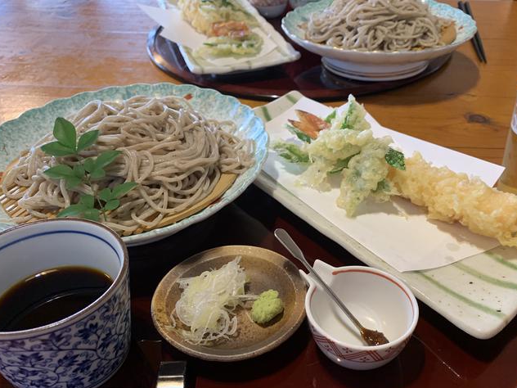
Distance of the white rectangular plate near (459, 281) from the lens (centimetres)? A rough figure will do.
37
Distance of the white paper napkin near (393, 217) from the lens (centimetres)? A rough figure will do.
42
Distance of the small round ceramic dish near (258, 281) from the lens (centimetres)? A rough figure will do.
38
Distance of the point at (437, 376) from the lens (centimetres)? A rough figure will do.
34
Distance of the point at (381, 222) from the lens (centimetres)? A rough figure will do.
42
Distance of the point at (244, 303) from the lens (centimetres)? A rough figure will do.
37
